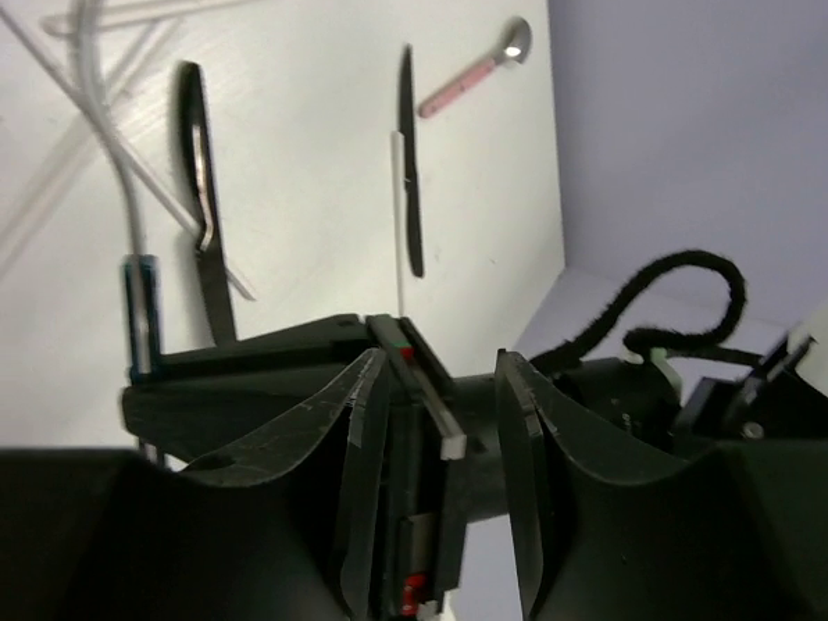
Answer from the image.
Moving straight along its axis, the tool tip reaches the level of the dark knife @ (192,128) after 18.5 cm.
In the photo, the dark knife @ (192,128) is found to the left of the gripper.
